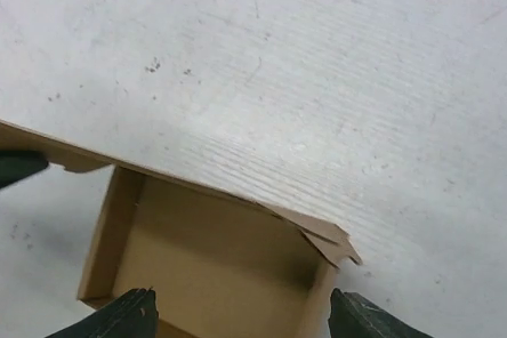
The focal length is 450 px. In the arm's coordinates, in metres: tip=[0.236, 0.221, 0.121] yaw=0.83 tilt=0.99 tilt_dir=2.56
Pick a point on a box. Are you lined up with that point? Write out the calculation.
Box: pixel (240, 270)
Where the gripper would land if it went straight down: (281, 274)
Offset right in the image ≈ -0.024 m
Offset up in the image ≈ 0.002 m
Image right, in the arm's axes = (cos(yaw), sin(yaw)) = (cos(0.83), sin(0.83)) = (0.675, 0.738)
Image up, in the arm's axes = (-sin(yaw), cos(yaw)) = (-0.738, 0.675)
Move = offset right × image right + offset up × image up = -0.024 × (0.675, 0.738) + 0.002 × (-0.738, 0.675) = (-0.018, -0.016) m
Target = tip + move = (0.236, 0.221) + (-0.018, -0.016) = (0.218, 0.205) m
Distance to move = √((-0.018)² + (-0.016)²) = 0.024 m
Lined up (within 0.02 m)? 0.024 ≥ 0.02, so no
